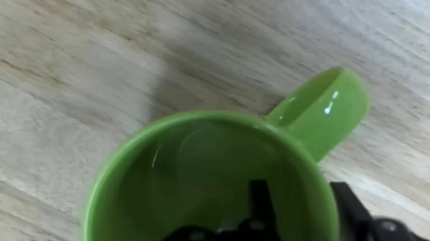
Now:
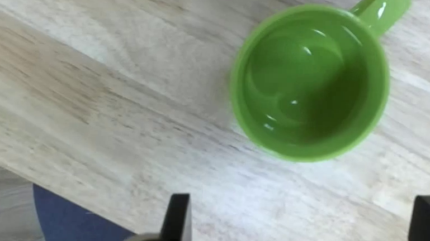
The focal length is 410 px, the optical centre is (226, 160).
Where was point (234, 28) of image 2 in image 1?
[132, 110]
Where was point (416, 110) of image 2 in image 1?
hidden
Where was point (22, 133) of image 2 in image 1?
out of view
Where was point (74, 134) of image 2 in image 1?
out of view
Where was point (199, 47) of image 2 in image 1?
[83, 134]
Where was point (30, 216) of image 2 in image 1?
out of view
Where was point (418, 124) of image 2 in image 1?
out of view
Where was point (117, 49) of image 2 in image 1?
out of view
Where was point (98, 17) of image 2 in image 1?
out of view
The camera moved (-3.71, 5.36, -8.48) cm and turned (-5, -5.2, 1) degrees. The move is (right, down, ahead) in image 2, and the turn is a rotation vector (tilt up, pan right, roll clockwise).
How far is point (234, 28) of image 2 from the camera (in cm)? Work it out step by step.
Same point in image 1: (132, 110)
Lens distortion: small
With the camera's turn undone = (132, 110) rotated by (5, 5.2, -1) degrees = (168, 76)
Parallax in x = 168 - 234 = -66 px
Pixels from centre = 168 - 226 = -58 px
Depth = (focal length * move right - pixels from centre * move ahead) / parallax = (410 * (-3.71) - (-58) * (-8.48)) / (-66) = (-1521.1 - 491.84) / (-66) = -2012.94 / (-66) = 30.5 cm
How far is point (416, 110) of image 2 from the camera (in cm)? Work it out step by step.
Same point in image 1: hidden, so can't triangulate
Depth by eye ~ 31.4 cm
